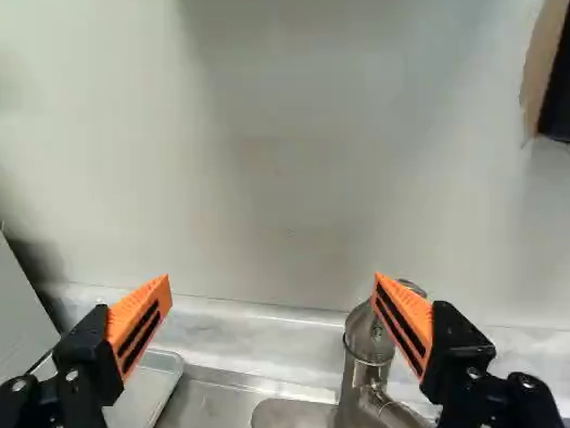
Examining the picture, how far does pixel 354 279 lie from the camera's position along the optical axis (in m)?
0.35

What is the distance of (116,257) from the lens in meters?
0.40

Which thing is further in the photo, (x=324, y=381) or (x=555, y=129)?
(x=324, y=381)

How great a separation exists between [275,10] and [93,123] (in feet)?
0.83

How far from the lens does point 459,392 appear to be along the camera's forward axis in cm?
9.7

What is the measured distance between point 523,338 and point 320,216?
29.6cm

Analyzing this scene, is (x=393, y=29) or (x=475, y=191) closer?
(x=393, y=29)

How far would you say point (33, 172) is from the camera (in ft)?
1.18

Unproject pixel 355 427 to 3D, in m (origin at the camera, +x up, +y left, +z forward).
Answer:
(-0.221, -0.073, 0.262)

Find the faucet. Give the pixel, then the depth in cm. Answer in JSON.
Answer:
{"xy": [361, 385], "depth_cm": 24.5}

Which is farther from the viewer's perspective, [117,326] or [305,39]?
[305,39]

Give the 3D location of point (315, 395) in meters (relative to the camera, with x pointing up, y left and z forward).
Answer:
(-0.252, -0.041, 0.351)

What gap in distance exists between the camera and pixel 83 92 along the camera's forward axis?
30.1cm

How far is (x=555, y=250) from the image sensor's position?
291 millimetres

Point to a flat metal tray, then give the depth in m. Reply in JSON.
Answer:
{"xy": [155, 391], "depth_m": 0.354}

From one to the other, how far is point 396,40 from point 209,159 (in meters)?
0.22

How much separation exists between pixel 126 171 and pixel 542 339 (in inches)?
22.44

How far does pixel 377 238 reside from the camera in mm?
319

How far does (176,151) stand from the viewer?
1.028 ft
